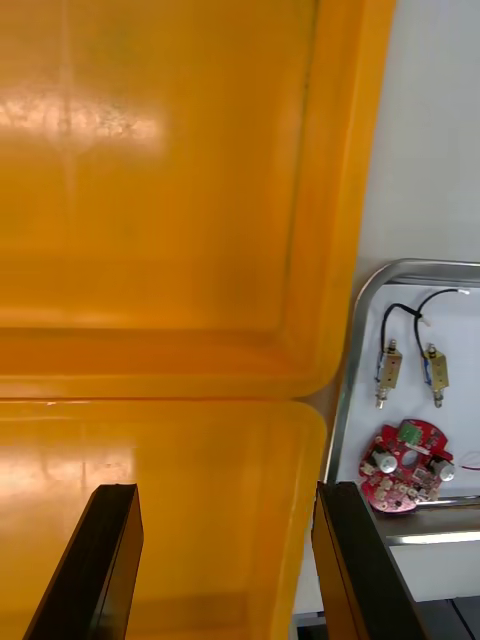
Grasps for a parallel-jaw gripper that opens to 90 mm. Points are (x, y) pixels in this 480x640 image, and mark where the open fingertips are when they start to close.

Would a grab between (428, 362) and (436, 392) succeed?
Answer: No

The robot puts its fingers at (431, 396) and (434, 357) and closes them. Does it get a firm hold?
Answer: No

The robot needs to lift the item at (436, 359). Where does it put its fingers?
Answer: [[413, 381], [452, 373]]

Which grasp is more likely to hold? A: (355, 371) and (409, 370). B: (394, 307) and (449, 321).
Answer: A

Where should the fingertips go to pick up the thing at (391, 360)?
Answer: [[361, 372], [401, 375]]

